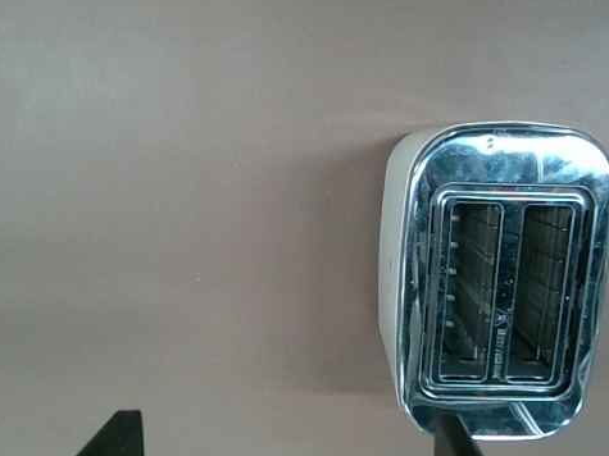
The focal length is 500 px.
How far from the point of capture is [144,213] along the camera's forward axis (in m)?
0.550

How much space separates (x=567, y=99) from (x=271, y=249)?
351mm

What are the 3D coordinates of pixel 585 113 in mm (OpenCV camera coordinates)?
(295, -121, 509)

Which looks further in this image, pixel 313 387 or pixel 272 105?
pixel 313 387

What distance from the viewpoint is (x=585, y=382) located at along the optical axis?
0.371 m

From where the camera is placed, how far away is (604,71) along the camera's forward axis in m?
0.501

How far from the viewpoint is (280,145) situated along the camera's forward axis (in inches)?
20.89

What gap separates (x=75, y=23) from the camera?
20.52 inches

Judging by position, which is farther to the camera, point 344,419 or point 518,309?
point 344,419

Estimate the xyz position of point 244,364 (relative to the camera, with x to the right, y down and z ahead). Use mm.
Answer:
(-70, 159, 574)

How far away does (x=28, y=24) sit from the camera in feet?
1.718

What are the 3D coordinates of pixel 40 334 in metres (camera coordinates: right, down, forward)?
(-0.305, 0.124, 0.580)

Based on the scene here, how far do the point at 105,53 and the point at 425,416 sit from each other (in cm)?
46.8

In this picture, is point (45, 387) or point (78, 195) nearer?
point (78, 195)

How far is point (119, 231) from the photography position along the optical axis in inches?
21.85

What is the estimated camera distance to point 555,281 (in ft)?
1.212

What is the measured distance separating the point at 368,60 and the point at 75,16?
0.303m

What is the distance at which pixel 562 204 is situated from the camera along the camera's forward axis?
1.136 feet

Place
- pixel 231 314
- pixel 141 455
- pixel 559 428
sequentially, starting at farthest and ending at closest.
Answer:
pixel 231 314 > pixel 559 428 > pixel 141 455

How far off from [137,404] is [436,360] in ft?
1.257

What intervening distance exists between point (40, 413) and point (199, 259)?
27.7 cm

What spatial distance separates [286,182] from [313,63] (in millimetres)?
126

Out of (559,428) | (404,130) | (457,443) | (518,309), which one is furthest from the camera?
(404,130)
